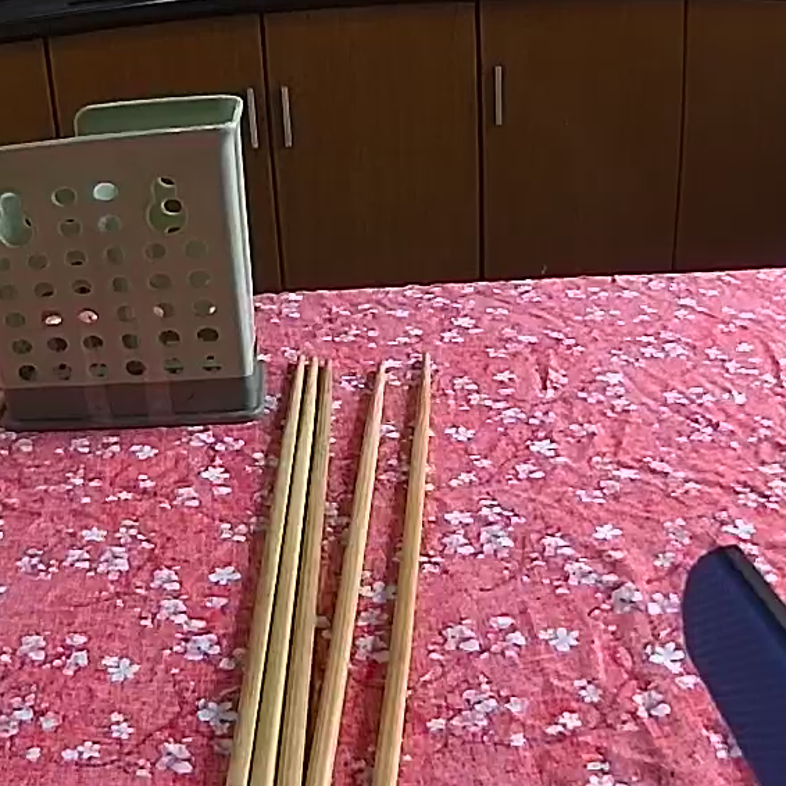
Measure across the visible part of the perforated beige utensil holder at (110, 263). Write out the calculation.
True span ~ 15.4 cm
Edges: (88, 105), (113, 425)
Apparent span = sqrt((113 - 88)**2 + (425 - 105)**2) = 321 px
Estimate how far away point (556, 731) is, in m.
0.229
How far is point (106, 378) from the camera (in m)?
0.393
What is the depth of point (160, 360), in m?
0.389
